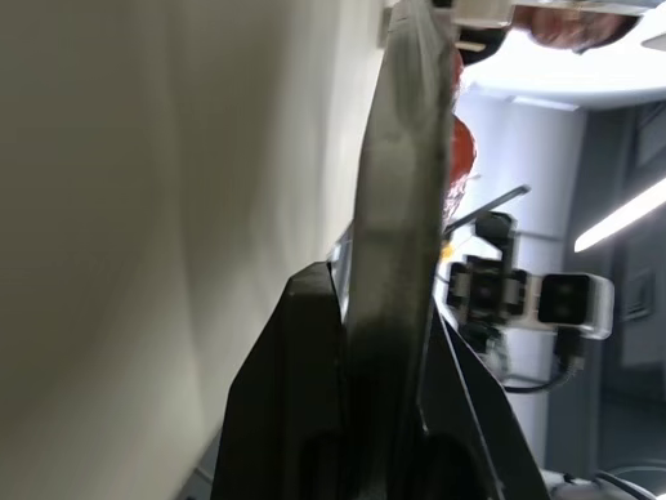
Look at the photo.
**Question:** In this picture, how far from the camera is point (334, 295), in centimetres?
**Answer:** roughly 8 centimetres

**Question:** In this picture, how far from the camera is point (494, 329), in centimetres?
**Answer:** roughly 44 centimetres

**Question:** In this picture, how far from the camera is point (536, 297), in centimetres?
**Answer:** roughly 40 centimetres

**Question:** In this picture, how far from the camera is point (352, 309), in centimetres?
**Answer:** roughly 7 centimetres

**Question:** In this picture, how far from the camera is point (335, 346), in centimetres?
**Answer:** roughly 7 centimetres

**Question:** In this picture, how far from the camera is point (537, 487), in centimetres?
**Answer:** roughly 6 centimetres

